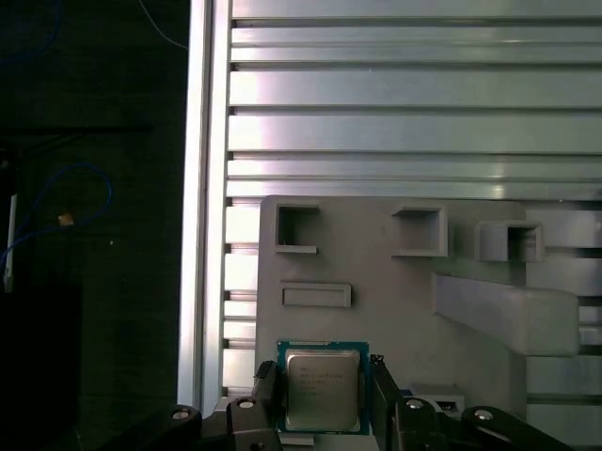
From the camera's point of view, is the slatted aluminium table at [414, 131] or the cpu at [323, 386] farther away? Reply in plain English.
Answer:
Comparing how far the cpu at [323, 386] and the slatted aluminium table at [414, 131] are from the camera, the farther is the slatted aluminium table.
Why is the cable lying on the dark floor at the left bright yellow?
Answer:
It isn't yellow; it's blue.
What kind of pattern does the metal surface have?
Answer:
It has straight parallel grooves running across it.
Which would the camera see as farther away: pixel [263, 277] or pixel [100, 81]? Reply in plain English.
Answer:
From the camera's viewpoint, the farther of pixel [263, 277] and pixel [100, 81] is pixel [100, 81].
Quick one: pixel [574, 260] nearer the lens than pixel [163, 356]? Answer yes or no.
Answer:
Yes
For this image, determine the depth of pixel [564, 88]. Report lengths in centimetres. Roughly is fine. Reply in plain English.
Answer:
Measured from the camera, pixel [564, 88] is 31 cm away.
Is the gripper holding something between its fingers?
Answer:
Yes, a square chip with a metal top is between the fingers.
